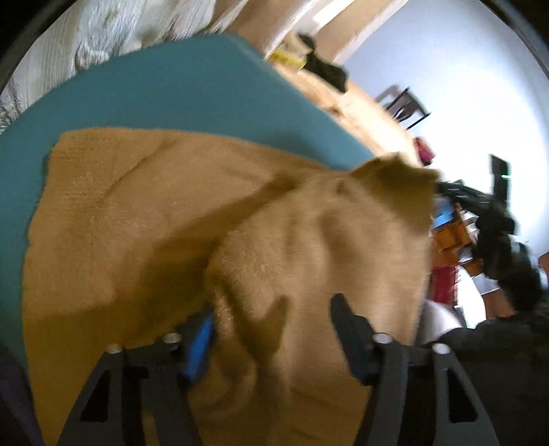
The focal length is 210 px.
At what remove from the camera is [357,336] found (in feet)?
0.23

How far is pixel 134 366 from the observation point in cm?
4.7

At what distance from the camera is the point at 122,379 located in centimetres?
4.0

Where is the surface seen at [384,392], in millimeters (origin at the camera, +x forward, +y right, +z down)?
(42, 31, 45)

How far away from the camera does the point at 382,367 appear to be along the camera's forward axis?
0.171 feet

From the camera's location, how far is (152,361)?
0.05 m

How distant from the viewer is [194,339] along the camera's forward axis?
0.227 feet

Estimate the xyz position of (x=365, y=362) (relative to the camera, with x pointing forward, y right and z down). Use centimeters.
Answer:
(5.9, 3.2, 4.5)

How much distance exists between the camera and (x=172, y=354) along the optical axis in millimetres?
58

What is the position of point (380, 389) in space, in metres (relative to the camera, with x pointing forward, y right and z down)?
(0.043, 0.031, 0.045)

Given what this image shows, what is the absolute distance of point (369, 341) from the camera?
6.6 centimetres

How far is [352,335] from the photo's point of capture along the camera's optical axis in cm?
7.5
